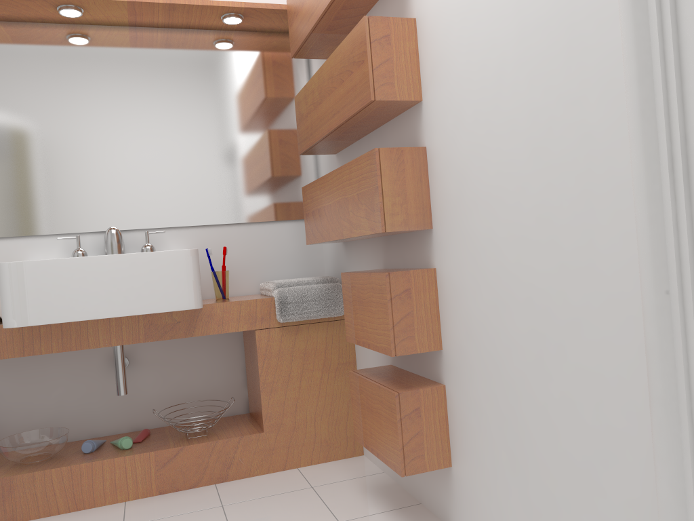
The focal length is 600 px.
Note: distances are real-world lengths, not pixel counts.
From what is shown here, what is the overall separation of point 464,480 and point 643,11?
1291 mm

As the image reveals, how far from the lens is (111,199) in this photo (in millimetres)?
2587

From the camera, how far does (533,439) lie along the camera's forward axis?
1.39m

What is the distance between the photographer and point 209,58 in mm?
2730

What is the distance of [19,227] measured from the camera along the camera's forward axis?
2.47 m

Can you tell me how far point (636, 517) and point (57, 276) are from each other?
1817mm

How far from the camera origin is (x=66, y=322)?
2.20 meters

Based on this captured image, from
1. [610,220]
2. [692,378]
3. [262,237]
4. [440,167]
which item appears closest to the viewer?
[692,378]

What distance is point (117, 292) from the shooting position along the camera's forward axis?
2.08m

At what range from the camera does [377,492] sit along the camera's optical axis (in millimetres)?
2150

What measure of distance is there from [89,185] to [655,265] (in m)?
2.28

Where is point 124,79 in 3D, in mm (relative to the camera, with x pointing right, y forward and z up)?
(-968, 2613, 785)

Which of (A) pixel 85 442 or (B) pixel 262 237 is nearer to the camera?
(A) pixel 85 442

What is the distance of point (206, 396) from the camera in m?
2.71

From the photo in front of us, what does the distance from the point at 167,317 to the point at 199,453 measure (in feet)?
1.80

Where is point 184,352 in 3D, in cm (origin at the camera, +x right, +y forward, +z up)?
(-72, 268, -41)

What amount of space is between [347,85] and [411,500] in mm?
1404

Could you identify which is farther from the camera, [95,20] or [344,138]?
[95,20]

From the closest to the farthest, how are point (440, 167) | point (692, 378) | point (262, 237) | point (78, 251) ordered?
point (692, 378), point (440, 167), point (78, 251), point (262, 237)

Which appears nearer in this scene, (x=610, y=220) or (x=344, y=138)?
(x=610, y=220)

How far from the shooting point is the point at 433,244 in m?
1.79

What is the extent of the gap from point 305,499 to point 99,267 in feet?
3.57

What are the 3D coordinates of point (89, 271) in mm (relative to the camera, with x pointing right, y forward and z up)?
(-883, 2058, -38)
